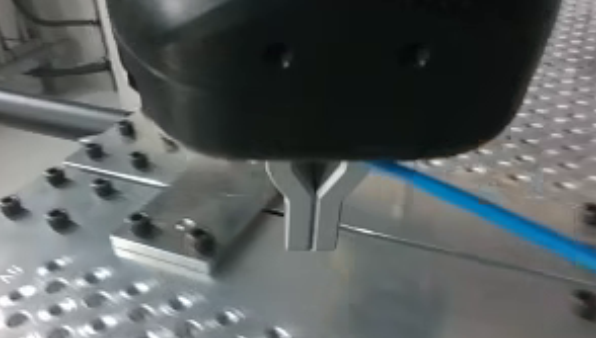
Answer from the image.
Question: how far away is pixel (489,282) from the camera in this shot
Give it in cm.
Answer: 23.0 cm

Question: How far away does pixel (479,256) sit from the point where this was shot in cm?
Answer: 24.4 cm

Question: Which object lies further away from the lens, pixel (84,304) or pixel (590,108)?
Answer: pixel (590,108)

